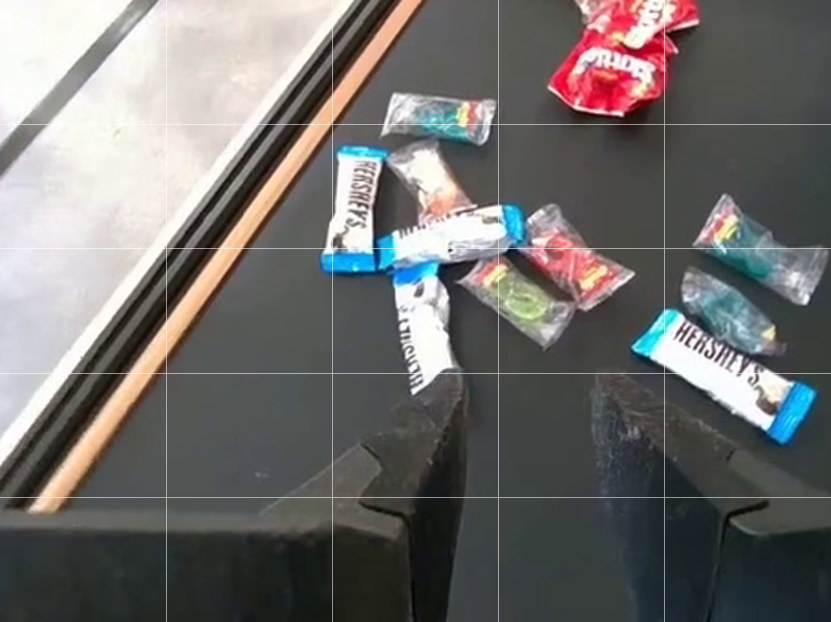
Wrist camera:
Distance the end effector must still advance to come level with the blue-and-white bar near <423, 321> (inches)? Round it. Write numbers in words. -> Nine inches
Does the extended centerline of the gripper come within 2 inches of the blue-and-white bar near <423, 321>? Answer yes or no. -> No
